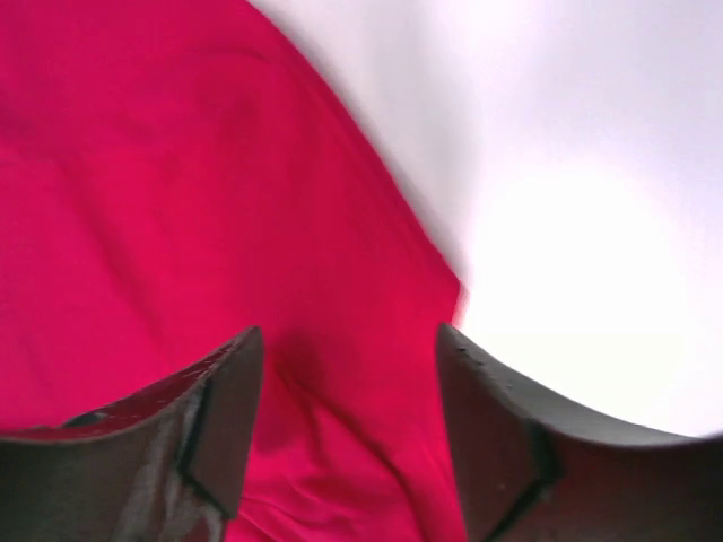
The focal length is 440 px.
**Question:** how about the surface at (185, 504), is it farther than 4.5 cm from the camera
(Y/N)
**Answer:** Y.

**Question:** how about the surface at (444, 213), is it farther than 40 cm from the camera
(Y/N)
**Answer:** N.

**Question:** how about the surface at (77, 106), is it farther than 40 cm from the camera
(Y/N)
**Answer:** N.

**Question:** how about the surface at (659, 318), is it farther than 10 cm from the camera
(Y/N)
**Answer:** Y.

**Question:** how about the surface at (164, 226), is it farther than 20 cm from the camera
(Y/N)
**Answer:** Y.

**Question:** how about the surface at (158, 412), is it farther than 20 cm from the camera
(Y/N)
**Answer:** N.

